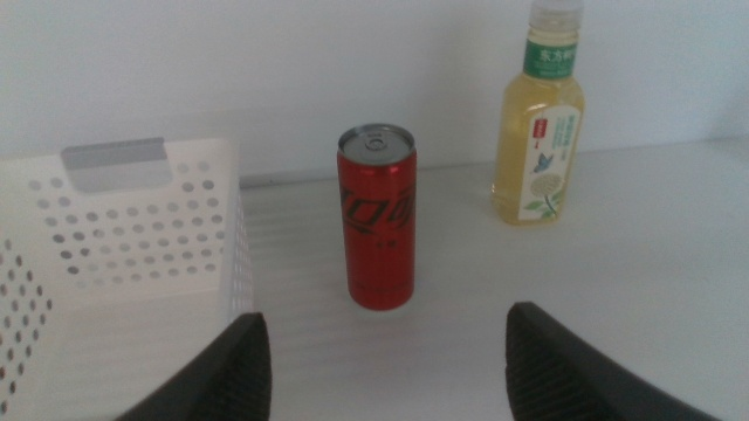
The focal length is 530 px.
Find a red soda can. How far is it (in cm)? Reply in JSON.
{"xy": [377, 219], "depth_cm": 35.9}
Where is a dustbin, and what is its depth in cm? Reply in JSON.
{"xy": [139, 222], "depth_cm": 41.0}
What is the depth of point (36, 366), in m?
0.387
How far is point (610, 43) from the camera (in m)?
0.537
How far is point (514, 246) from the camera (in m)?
0.486
